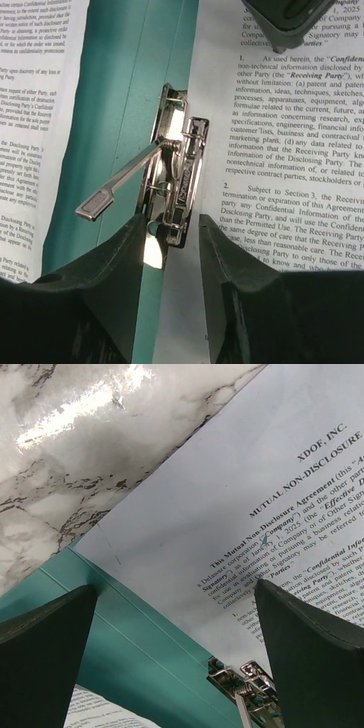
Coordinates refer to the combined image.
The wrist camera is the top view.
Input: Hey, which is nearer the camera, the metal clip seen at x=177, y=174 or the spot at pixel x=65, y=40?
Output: metal clip seen at x=177, y=174
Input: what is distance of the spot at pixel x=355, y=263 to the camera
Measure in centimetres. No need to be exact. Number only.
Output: 14
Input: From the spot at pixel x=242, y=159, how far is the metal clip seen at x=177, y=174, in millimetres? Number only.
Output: 35
